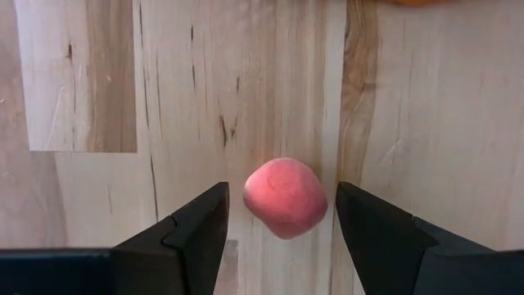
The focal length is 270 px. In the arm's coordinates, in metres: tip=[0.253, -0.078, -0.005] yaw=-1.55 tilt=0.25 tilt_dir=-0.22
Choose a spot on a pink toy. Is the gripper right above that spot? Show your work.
Pink toy: pixel (285, 197)
Where the gripper would land: (288, 196)
Offset right in the picture ≈ -0.002 m
Offset up in the picture ≈ 0.002 m
Picture right, in the arm's axes = (cos(yaw), sin(yaw)) = (cos(-1.55), sin(-1.55)) = (0.021, -1.000)
Picture up, in the arm's axes = (-sin(yaw), cos(yaw)) = (1.000, 0.021)
Move = offset right × picture right + offset up × picture up = -0.002 × (0.021, -1.000) + 0.002 × (1.000, 0.021) = (0.002, 0.002) m
New position = tip + move = (0.253, -0.078) + (0.002, 0.002) = (0.255, -0.076) m
Length of the move = √(0.002² + 0.002²) = 0.003 m
Lined up (within 0.02 m)? 0.003 < 0.02, so yes
